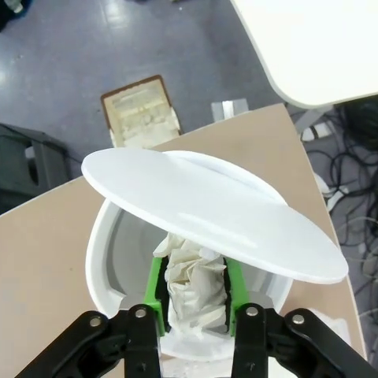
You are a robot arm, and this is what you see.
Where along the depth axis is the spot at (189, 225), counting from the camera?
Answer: 7.6 cm
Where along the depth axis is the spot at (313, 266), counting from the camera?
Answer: 8.1 cm
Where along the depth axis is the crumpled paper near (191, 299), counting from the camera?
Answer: 12.8 cm
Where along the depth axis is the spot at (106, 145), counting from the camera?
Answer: 121.3 cm
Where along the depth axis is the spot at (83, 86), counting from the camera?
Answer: 124.7 cm
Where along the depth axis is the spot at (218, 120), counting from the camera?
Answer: 118.4 cm
